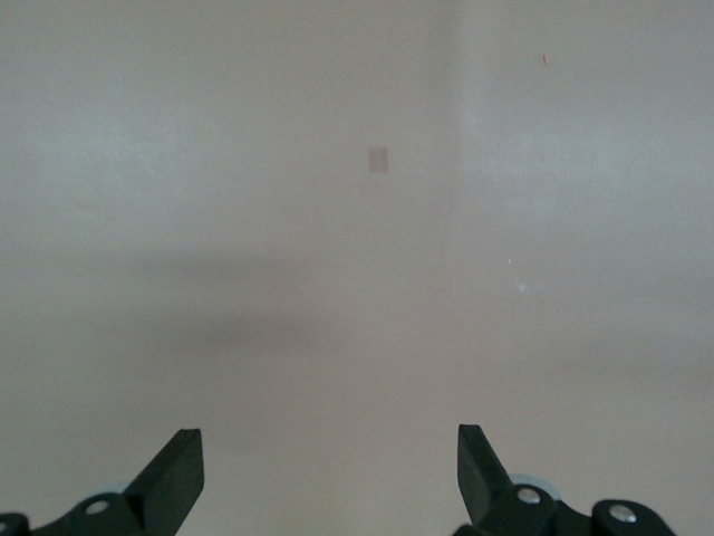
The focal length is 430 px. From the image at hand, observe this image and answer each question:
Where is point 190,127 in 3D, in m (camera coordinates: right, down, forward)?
(-0.215, -0.183, 0.543)

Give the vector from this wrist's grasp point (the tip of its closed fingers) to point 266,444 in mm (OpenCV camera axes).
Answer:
(-123, 181, 444)

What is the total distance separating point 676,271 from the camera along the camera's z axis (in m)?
0.544

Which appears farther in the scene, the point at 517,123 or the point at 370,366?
the point at 370,366

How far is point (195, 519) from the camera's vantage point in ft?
2.075

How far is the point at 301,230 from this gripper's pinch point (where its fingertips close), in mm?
415

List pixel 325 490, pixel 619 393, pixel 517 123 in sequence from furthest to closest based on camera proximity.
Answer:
pixel 325 490
pixel 619 393
pixel 517 123

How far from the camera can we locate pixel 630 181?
1.735 ft

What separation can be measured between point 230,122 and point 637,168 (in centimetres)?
50.7

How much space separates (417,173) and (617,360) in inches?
14.15

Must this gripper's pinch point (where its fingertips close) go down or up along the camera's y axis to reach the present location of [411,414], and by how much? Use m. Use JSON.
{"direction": "down", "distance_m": 0.132}

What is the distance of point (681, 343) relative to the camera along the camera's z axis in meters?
0.558

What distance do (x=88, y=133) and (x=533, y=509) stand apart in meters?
0.639

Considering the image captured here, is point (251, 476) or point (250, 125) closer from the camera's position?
point (250, 125)

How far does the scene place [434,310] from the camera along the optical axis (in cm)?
56.6

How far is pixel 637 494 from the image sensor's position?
1.950 ft

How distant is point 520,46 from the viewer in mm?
511

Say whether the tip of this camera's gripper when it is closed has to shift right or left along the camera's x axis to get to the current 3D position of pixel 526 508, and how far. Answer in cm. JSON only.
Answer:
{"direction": "right", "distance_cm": 4.9}

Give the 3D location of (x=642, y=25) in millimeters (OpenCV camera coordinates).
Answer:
(329, -289, 502)

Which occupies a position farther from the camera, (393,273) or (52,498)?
(52,498)

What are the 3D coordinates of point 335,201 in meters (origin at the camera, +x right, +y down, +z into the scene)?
(-0.032, -0.090, 0.550)

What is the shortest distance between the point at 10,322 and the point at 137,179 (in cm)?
27.7

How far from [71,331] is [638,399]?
0.777 metres

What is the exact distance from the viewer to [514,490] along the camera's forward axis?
0.351 ft

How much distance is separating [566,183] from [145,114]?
53.4 cm

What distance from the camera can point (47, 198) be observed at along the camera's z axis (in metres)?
0.565

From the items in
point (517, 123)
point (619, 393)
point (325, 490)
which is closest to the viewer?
point (517, 123)
